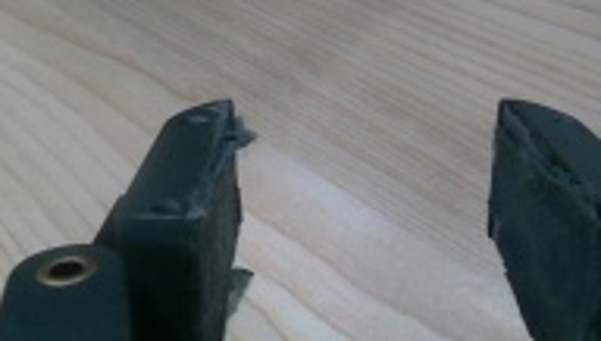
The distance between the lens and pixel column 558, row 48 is 0.184 m.
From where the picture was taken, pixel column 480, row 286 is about 0.165 m away.
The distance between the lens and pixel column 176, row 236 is 0.072 m.
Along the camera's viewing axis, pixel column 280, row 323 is 0.176 m out.
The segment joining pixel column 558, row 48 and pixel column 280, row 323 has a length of 0.106 m.
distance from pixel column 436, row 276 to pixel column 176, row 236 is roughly 0.109 m
